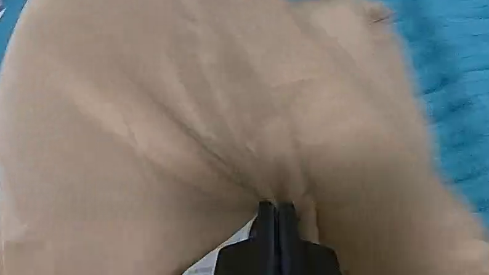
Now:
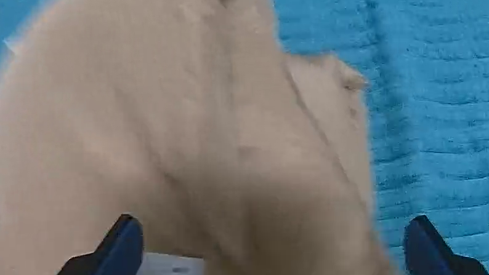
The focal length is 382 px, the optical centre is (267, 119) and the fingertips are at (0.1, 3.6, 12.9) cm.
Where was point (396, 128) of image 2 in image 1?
[436, 53]
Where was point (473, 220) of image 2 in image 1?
out of view
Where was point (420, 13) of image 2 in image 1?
out of view
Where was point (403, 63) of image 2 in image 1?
out of view
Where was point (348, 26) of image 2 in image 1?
out of view
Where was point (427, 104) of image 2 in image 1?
[461, 23]
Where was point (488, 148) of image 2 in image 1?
out of view
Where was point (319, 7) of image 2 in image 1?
out of view
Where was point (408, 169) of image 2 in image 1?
[457, 94]
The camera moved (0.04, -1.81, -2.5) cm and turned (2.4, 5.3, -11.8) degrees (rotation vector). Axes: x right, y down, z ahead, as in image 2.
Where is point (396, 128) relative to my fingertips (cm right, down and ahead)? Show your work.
Match in image 1: (436, 53)
Lens distortion: too large to triangulate
Depth ≈ 25.9 cm
Right of the camera ≈ 9.1 cm
Down from the camera ≈ 0.7 cm
From the fingertips = (right, down, depth) - fingertips = (9.1, 0.7, 25.9) - (0.1, 3.6, 12.9) = (9.0, -2.9, 13.0) cm
Between the fingers? no
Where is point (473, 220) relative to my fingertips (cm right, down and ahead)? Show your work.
Match in image 1: out of view, so can't triangulate
Depth ≈ 22.0 cm
Right of the camera ≈ 13.6 cm
Down from the camera ≈ 6.7 cm
From the fingertips = (right, down, depth) - fingertips = (13.6, 6.7, 22.0) - (0.1, 3.6, 12.9) = (13.5, 3.1, 9.1) cm
Between the fingers? no
